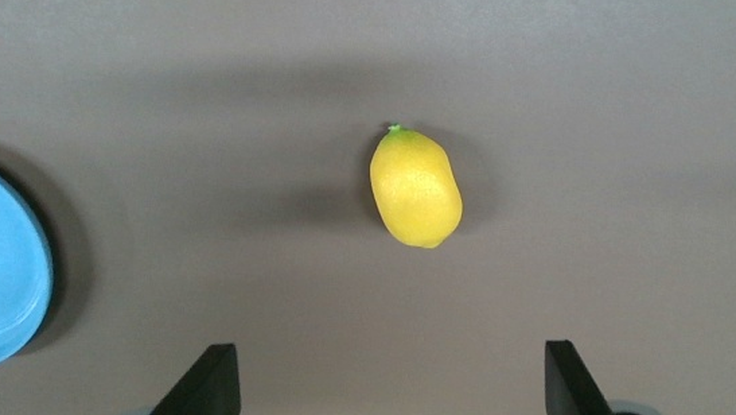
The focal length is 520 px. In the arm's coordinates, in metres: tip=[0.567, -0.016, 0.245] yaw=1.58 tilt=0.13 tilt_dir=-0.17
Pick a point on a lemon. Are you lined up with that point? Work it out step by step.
Lemon: pixel (415, 189)
Spot straight below the gripper: (414, 177)
Gap right in the picture ≈ 0.000 m
Gap up in the picture ≈ -0.008 m
Picture right, in the arm's axes = (cos(yaw), sin(yaw)) = (cos(1.58), sin(1.58)) = (-0.009, 1.000)
Picture up, in the arm's axes = (-sin(yaw), cos(yaw)) = (-1.000, -0.009)
Move = gap right · picture right + gap up · picture up = 0.000 · (-0.009, 1.000) + (-0.008) · (-1.000, -0.009) = (0.008, 0.000) m
Target = tip + move = (0.567, -0.016) + (0.008, 0.000) = (0.575, -0.016) m
Distance to move = √(0.008² + 0.000²) = 0.008 m
Lined up (within 0.02 m)? 0.008 < 0.02, so yes
